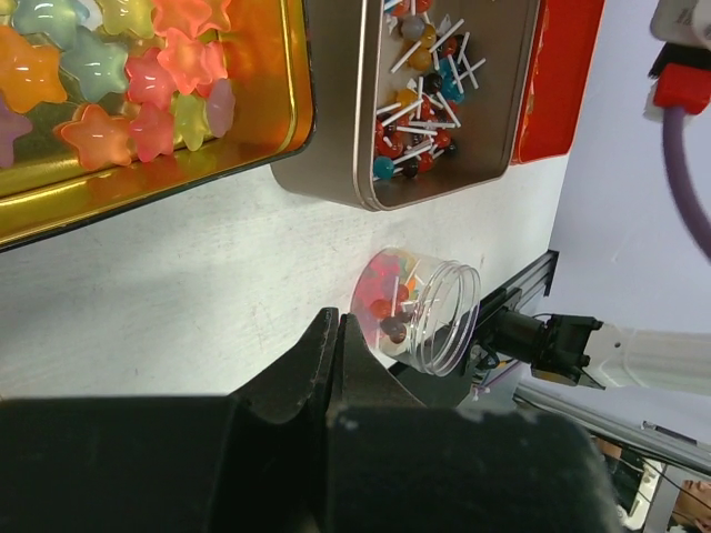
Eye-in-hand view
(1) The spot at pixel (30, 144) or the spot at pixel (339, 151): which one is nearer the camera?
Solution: The spot at pixel (30, 144)
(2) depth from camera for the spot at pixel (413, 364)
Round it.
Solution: 31 centimetres
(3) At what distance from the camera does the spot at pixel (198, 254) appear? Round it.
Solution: 20 centimetres
